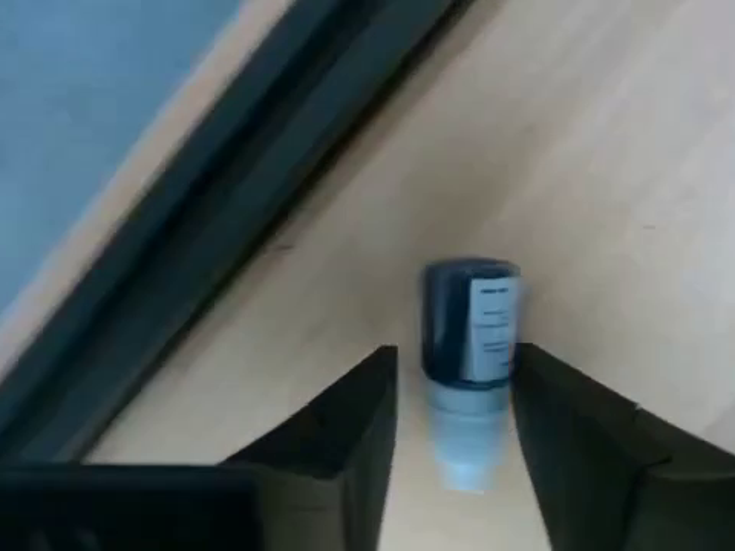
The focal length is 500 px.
How far is the spot at (446, 345) away from the spot at (124, 311), in centimetres? Return JSON.
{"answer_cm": 7.2}
How far is the spot at (686, 86) away from the spot at (52, 358), in centimetres? Return JSON.
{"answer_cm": 14.9}
How far is the spot at (81, 80) away from the spot at (135, 66), in centimetres? Return JSON.
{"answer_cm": 1.4}
am i right that the spot at (52, 358) is further from camera than the spot at (547, 89)
Return JSON.
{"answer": true}
